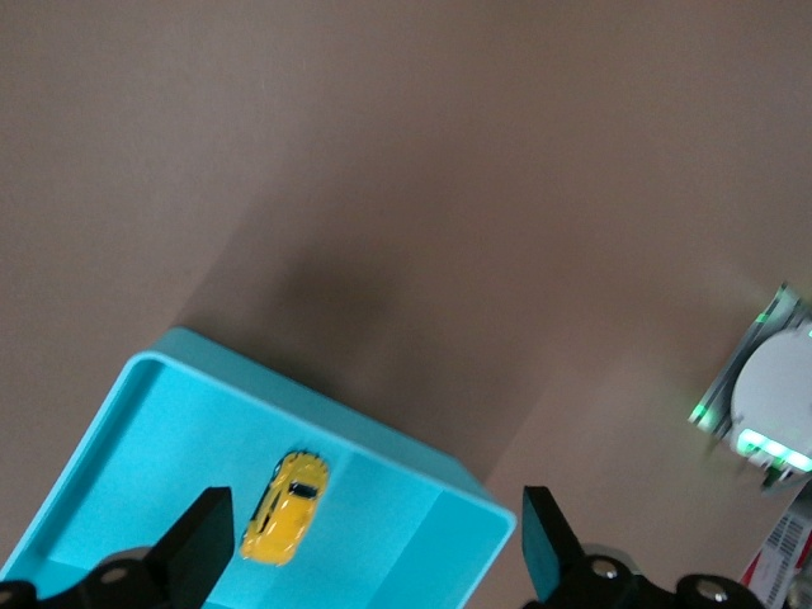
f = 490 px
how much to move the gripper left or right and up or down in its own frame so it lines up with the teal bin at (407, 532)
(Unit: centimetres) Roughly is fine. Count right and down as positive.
[+1, +19]
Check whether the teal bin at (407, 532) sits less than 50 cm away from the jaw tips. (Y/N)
Y
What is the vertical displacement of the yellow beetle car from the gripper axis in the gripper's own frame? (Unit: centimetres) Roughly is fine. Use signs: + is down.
+13
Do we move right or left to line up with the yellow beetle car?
left
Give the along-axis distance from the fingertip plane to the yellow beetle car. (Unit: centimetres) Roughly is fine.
23
